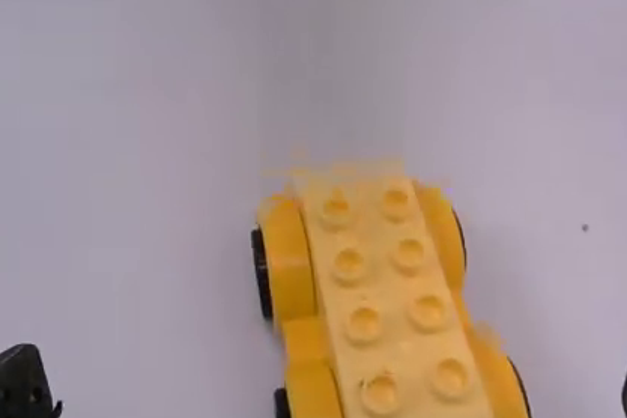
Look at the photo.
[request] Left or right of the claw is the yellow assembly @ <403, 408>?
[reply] Right, no doubt.
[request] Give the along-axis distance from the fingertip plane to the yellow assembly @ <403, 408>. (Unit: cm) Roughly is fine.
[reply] Around 2 centimeters forward.
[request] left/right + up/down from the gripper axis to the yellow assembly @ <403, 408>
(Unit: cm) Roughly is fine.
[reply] It's 1 centimeter right and 3 centimeters down in the gripper's frame.
